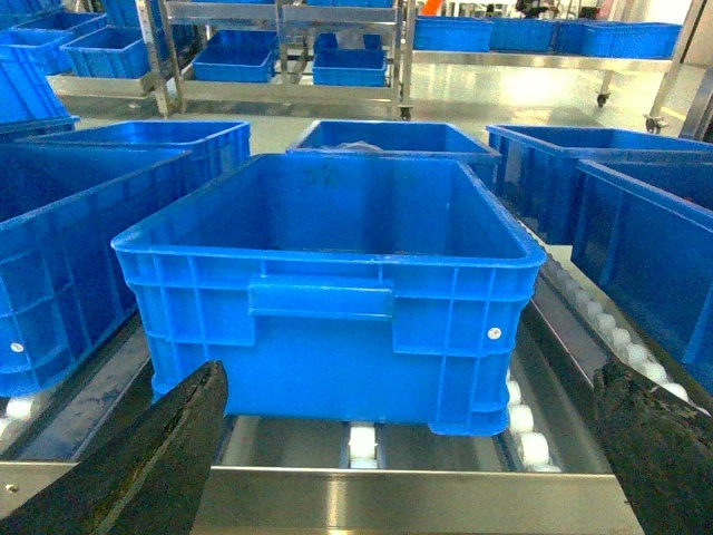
How far does the hand need to go straight ahead to be even with the blue crate at 348,281 (cm)? -> 19.1 centimeters
Horizontal alignment with the blue crate at 348,281 requires moving which way, left or right? -> Left
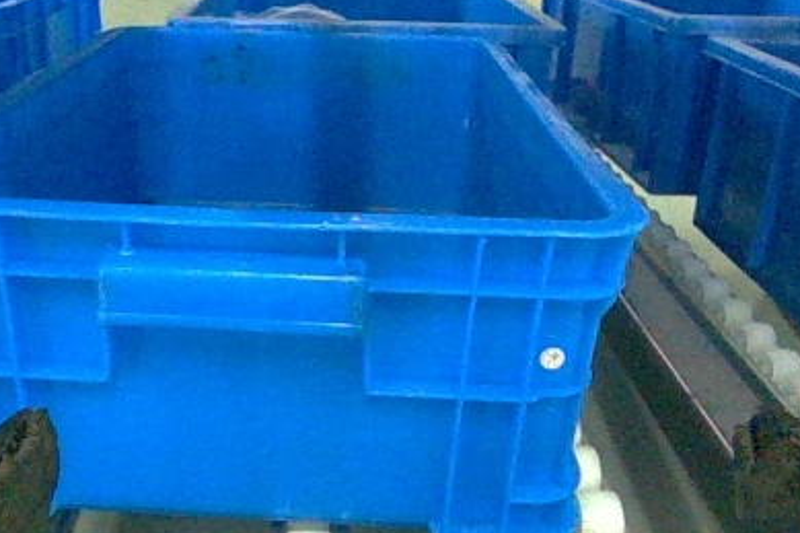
How far does the hand need to go straight ahead to be even with the blue crate at 280,262 (cm)? -> 19.2 centimeters
Horizontal alignment with the blue crate at 280,262 requires moving which way, left or right? -> Left
